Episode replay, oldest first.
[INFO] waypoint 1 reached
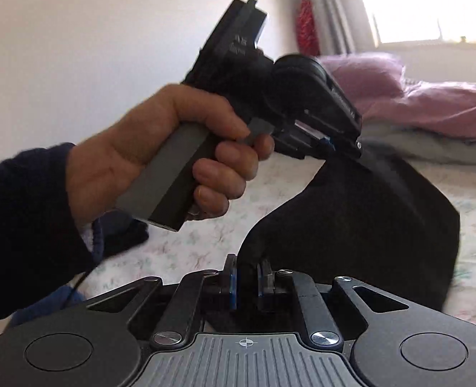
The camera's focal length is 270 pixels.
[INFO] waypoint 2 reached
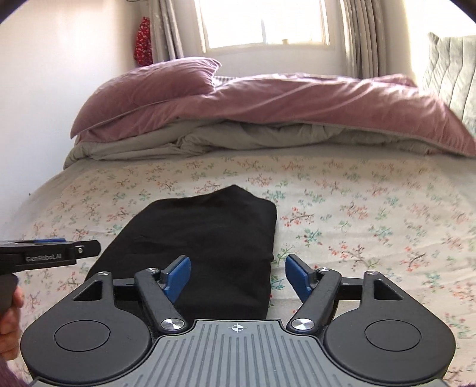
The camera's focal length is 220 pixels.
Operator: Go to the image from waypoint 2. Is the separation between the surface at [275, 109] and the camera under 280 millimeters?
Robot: no
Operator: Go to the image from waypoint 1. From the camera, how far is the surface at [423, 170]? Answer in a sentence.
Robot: The estimated depth of the surface at [423, 170] from the camera is 533 millimeters.
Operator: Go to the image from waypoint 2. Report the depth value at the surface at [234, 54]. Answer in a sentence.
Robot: From the lens, the surface at [234, 54] is about 1944 millimeters away.
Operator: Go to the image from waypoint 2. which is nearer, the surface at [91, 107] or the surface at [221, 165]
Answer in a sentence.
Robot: Between the surface at [91, 107] and the surface at [221, 165], the one that comes first in depth is the surface at [221, 165].
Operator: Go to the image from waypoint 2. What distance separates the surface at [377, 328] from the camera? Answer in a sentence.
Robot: From where the picture was taken, the surface at [377, 328] is about 49 millimeters away.
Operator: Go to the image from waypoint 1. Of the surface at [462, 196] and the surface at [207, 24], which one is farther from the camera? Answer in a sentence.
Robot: Between the surface at [207, 24] and the surface at [462, 196], the more distant from the lens is the surface at [207, 24].
